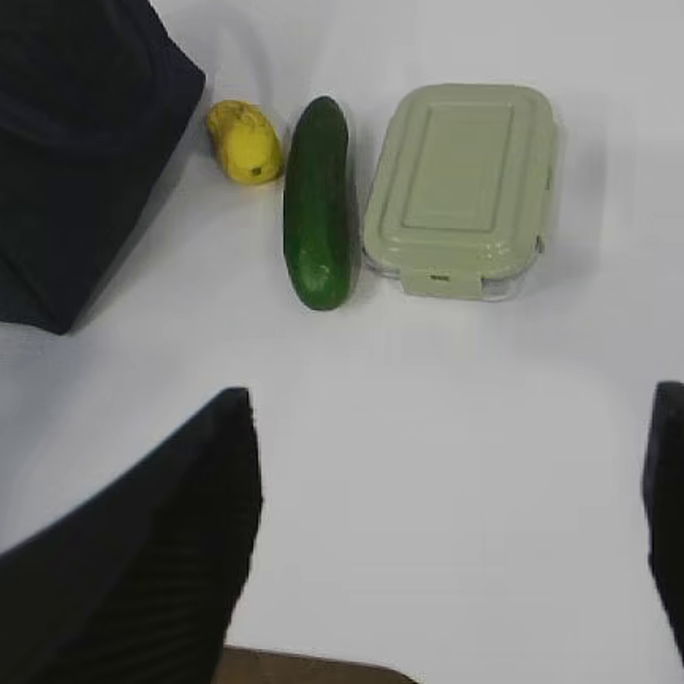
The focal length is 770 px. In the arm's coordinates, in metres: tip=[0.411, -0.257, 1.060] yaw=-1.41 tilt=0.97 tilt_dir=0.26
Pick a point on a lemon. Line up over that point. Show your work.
Lemon: pixel (247, 140)
Spot straight below the gripper: (529, 638)
Error right in the picture ≈ -0.162 m
Error up in the picture ≈ 0.300 m
Picture right, in the arm's axes = (cos(yaw), sin(yaw)) = (cos(-1.41), sin(-1.41)) = (0.160, -0.987)
Picture up, in the arm's axes = (-sin(yaw), cos(yaw)) = (0.987, 0.160)
Move = error right · picture right + error up · picture up = -0.162 · (0.160, -0.987) + 0.300 · (0.987, 0.160) = (0.270, 0.208) m
Goal = tip + move = (0.411, -0.257) + (0.270, 0.208) = (0.681, -0.049) m
Length of the move = √(0.270² + 0.208²) = 0.341 m
Already lined up (within 0.02 m)? 0.341 ≥ 0.02, so no
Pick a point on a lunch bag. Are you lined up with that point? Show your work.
Lunch bag: pixel (48, 132)
Spot straight below the gripper: (529, 638)
Error right in the picture ≈ -0.241 m
Error up in the picture ≈ 0.250 m
Picture right, in the arm's axes = (cos(yaw), sin(yaw)) = (cos(-1.41), sin(-1.41)) = (0.160, -0.987)
Picture up, in the arm's axes = (-sin(yaw), cos(yaw)) = (0.987, 0.160)
Move = error right · picture right + error up · picture up = -0.241 · (0.160, -0.987) + 0.250 · (0.987, 0.160) = (0.208, 0.278) m
Goal = tip + move = (0.411, -0.257) + (0.208, 0.278) = (0.619, 0.021) m
Length of the move = √(0.208² + 0.278²) = 0.347 m
Lined up (within 0.02 m)? 0.347 ≥ 0.02, so no
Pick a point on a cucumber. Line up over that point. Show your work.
Cucumber: pixel (320, 201)
Spot straight below the gripper: (529, 638)
Error right in the picture ≈ -0.109 m
Error up in the picture ≈ 0.242 m
Picture right, in the arm's axes = (cos(yaw), sin(yaw)) = (cos(-1.41), sin(-1.41)) = (0.160, -0.987)
Picture up, in the arm's axes = (-sin(yaw), cos(yaw)) = (0.987, 0.160)
Move = error right · picture right + error up · picture up = -0.109 · (0.160, -0.987) + 0.242 · (0.987, 0.160) = (0.221, 0.146) m
Goal = tip + move = (0.411, -0.257) + (0.221, 0.146) = (0.632, -0.111) m
Length of the move = √(0.221² + 0.146²) = 0.265 m
Already lined up (within 0.02 m)? 0.265 ≥ 0.02, so no
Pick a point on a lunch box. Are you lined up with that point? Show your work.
Lunch box: pixel (463, 186)
Spot straight below the gripper: (529, 638)
Error right in the picture ≈ -0.019 m
Error up in the picture ≈ 0.227 m
Picture right, in the arm's axes = (cos(yaw), sin(yaw)) = (cos(-1.41), sin(-1.41)) = (0.160, -0.987)
Picture up, in the arm's axes = (-sin(yaw), cos(yaw)) = (0.987, 0.160)
Move = error right · picture right + error up · picture up = -0.019 · (0.160, -0.987) + 0.227 · (0.987, 0.160) = (0.221, 0.055) m
Goal = tip + move = (0.411, -0.257) + (0.221, 0.055) = (0.632, -0.202) m
Length of the move = √(0.221² + 0.055²) = 0.228 m
Lined up (within 0.02 m)? 0.228 ≥ 0.02, so no
